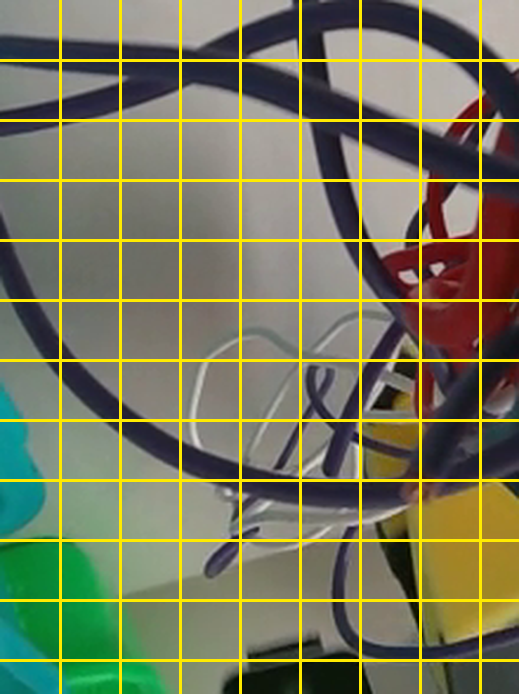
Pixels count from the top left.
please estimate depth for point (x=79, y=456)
51.0 cm
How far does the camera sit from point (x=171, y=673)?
77.0 cm
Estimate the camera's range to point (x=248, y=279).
39.8 cm
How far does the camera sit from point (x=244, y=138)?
31.7 cm
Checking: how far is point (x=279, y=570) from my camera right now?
79.3 cm
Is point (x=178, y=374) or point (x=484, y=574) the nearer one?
point (x=484, y=574)
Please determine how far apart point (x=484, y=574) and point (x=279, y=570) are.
61.8 cm
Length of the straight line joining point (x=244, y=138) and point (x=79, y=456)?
25.0 cm
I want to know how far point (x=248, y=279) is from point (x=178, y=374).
7.9 cm
